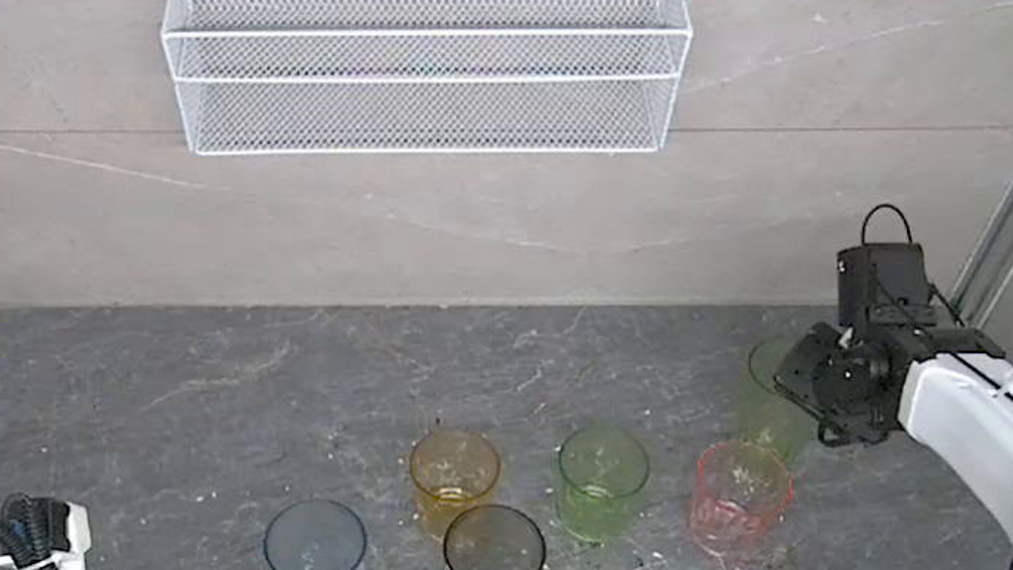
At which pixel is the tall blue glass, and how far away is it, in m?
(317, 536), 0.874 m
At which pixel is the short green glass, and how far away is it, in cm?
(599, 477), 104.6 cm
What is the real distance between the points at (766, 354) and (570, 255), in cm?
28.3
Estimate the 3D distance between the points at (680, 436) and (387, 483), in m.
0.31
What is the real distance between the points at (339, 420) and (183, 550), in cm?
21.5
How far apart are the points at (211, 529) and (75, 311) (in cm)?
35.3
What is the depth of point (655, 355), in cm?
120.1
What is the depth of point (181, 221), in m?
1.17
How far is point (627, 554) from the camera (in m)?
1.03
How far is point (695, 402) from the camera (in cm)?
115.6
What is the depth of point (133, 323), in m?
1.24
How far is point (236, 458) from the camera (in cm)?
110.0
